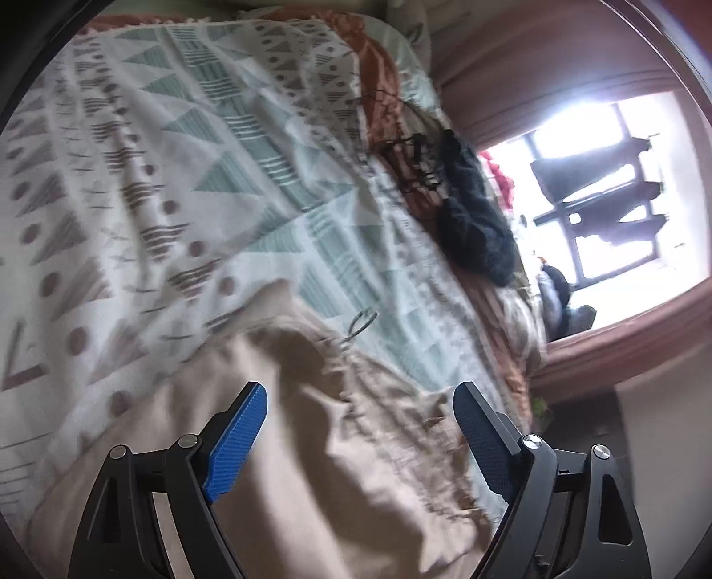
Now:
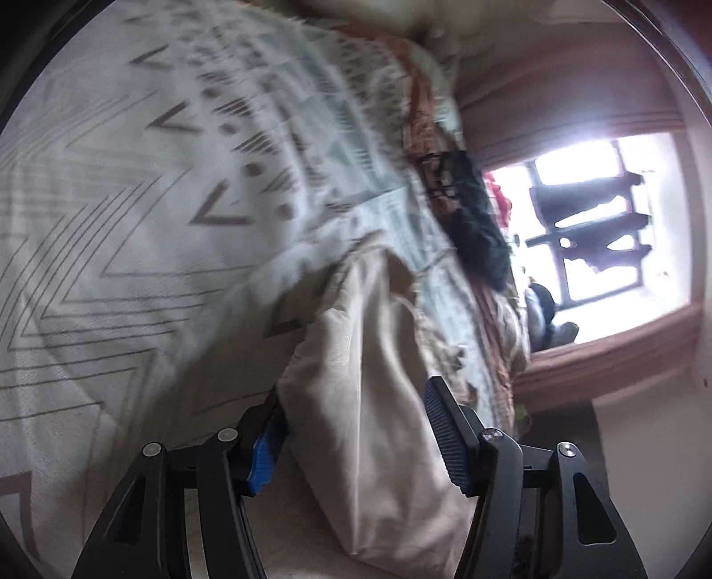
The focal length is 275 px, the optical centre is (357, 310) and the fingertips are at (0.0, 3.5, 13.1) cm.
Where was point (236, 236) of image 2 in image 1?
[34, 395]
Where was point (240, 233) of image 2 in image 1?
[36, 390]
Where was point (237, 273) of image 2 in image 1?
[42, 443]
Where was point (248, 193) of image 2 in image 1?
[42, 325]
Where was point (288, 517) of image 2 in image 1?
out of view
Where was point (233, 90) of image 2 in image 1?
[46, 167]
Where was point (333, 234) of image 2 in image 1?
[168, 330]
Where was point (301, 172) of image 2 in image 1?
[133, 241]
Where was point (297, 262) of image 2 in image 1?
[106, 403]
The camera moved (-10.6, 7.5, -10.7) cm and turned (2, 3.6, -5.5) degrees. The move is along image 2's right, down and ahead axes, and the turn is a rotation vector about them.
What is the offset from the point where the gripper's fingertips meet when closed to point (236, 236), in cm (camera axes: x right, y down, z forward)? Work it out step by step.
Match in image 1: (34, 395)
Lens distortion: too large to triangulate
Depth by eye ≈ 15.0 cm
Right of the camera ≈ -7.4 cm
Down from the camera ≈ -4.5 cm
Offset = (right, down, depth) - fingertips = (-7.4, -4.5, 15.0) - (0.0, 3.5, 13.1) = (-7.4, -8.0, 1.9) cm
Is that point where the fingertips would close? no
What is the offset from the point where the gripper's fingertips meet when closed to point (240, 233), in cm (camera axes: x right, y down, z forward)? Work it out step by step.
Match in image 1: (36, 390)
Lens distortion: too large to triangulate
Depth by eye ≈ 15.3 cm
Right of the camera ≈ -7.2 cm
Down from the camera ≈ -4.7 cm
Offset = (right, down, depth) - fingertips = (-7.2, -4.7, 15.3) - (0.0, 3.5, 13.1) = (-7.2, -8.2, 2.2) cm
Is that point where the fingertips would close? no
